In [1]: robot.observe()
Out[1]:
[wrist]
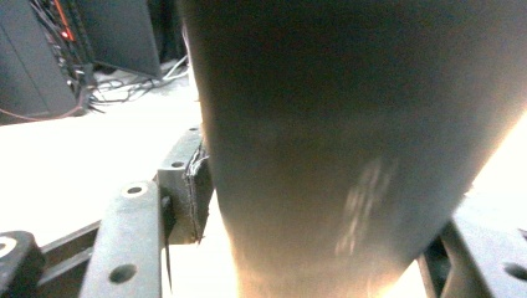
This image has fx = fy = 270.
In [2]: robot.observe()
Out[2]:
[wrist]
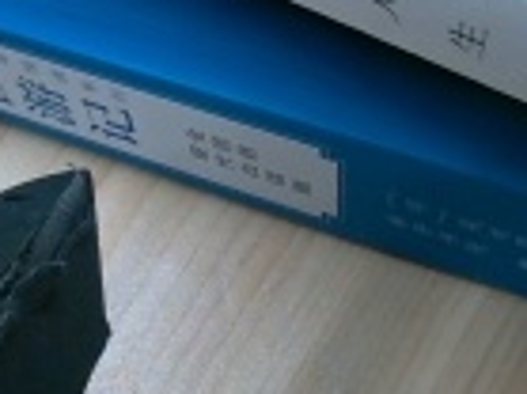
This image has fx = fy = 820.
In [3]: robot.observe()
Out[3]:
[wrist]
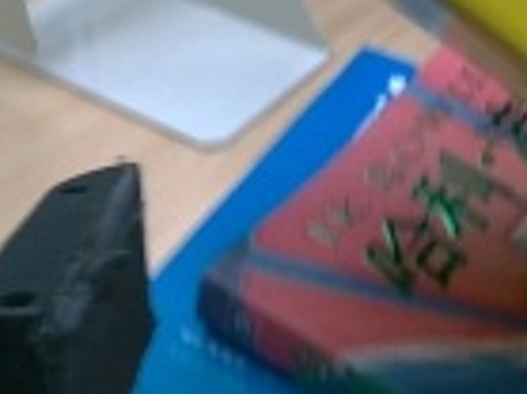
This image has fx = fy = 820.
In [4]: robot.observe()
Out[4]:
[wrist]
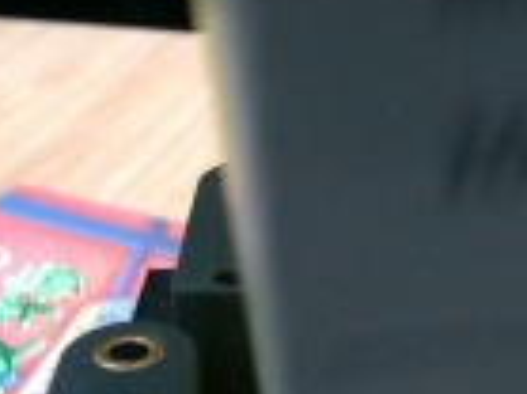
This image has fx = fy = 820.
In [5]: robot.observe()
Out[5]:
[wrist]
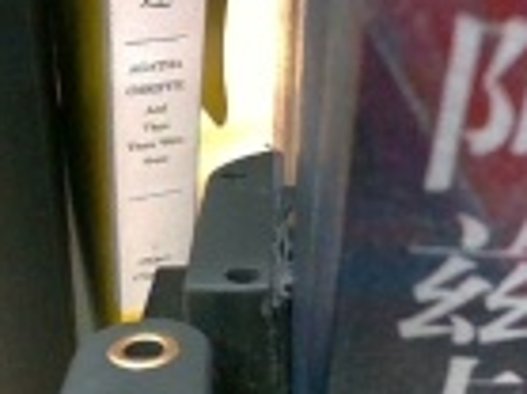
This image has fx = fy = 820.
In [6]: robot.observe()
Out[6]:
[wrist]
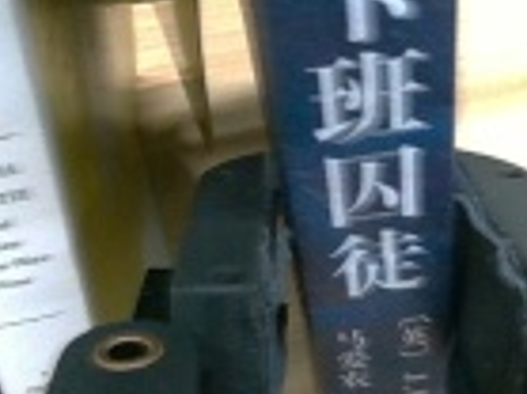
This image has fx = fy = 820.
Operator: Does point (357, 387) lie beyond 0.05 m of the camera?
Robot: Yes
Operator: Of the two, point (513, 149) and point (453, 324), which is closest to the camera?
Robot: point (453, 324)
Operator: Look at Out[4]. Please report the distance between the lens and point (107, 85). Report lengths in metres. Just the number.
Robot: 0.472
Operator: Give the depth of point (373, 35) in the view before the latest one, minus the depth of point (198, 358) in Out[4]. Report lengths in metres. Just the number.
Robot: -0.030
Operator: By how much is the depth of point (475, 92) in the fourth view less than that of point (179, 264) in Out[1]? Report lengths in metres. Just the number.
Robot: 0.148
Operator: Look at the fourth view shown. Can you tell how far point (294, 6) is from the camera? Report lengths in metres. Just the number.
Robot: 0.042
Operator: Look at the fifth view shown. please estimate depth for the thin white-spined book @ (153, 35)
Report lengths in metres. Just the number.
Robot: 0.118
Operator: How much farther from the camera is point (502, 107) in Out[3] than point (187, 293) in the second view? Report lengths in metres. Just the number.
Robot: 0.101
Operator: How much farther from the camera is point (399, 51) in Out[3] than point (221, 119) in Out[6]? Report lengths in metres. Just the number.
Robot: 0.131
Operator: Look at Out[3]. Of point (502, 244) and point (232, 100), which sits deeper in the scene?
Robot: point (232, 100)
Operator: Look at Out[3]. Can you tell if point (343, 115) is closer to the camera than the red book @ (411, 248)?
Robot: No
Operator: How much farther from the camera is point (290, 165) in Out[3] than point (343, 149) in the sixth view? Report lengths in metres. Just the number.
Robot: 0.171
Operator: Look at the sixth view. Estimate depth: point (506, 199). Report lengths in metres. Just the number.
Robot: 0.094
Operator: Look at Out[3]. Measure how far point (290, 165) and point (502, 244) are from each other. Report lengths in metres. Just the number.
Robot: 0.071
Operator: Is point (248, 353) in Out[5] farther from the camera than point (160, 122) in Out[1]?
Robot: No
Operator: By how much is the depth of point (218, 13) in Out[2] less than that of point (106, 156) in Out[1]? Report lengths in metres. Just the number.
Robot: 0.143
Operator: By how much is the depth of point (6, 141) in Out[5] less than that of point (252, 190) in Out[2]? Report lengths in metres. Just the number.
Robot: 0.032
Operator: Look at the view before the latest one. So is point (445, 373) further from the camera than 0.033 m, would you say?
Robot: Yes
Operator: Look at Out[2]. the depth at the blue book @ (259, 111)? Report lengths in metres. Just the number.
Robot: 0.125
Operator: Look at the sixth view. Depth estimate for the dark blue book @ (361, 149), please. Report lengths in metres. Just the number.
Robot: 0.077
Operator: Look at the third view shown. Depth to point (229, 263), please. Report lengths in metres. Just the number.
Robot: 0.196
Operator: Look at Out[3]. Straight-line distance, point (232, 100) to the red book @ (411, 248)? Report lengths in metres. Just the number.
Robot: 0.148
